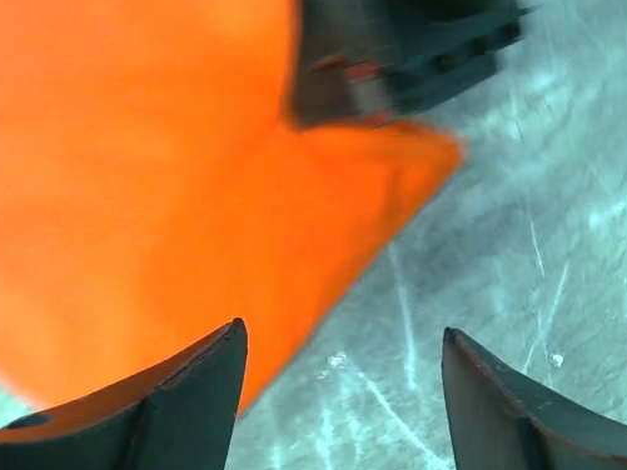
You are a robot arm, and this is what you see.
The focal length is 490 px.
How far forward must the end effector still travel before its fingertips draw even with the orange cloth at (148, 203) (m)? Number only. 0.098
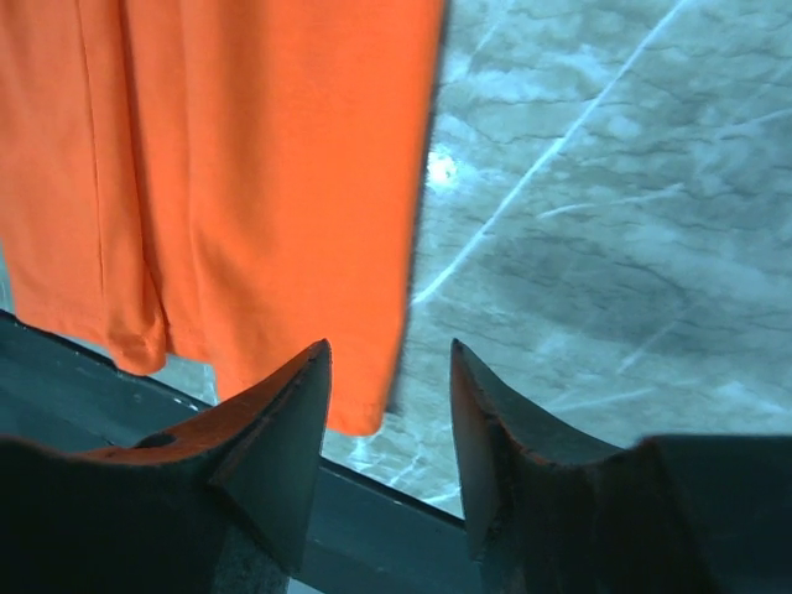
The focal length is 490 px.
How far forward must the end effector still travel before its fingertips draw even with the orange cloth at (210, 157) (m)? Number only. 0.084
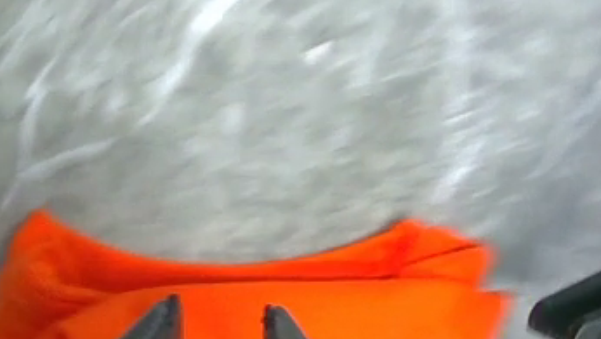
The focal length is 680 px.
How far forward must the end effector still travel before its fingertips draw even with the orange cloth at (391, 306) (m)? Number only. 0.079
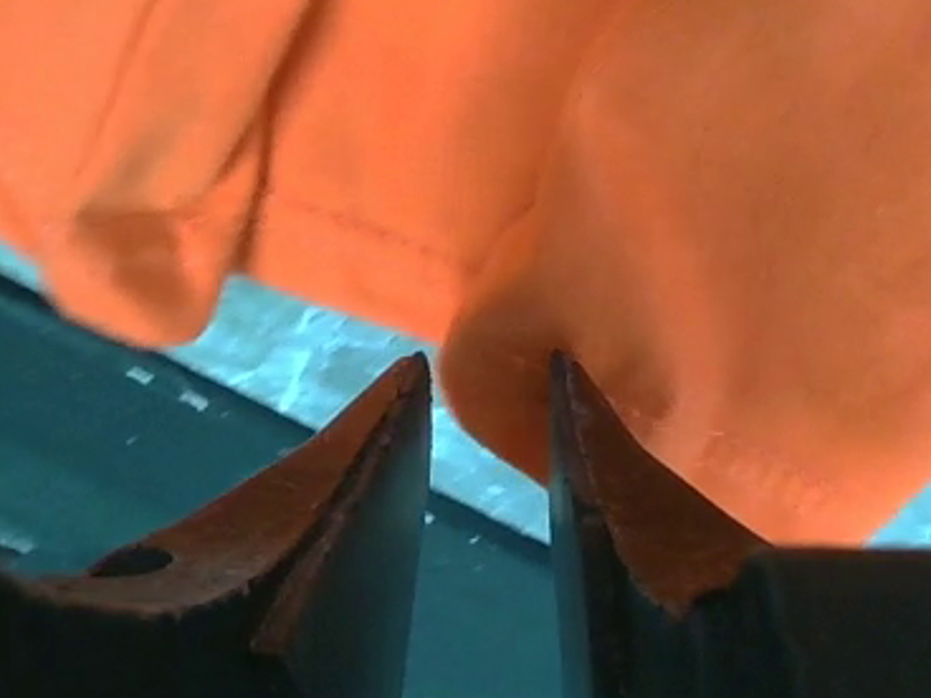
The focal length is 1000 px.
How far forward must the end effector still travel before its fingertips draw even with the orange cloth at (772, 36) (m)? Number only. 0.021
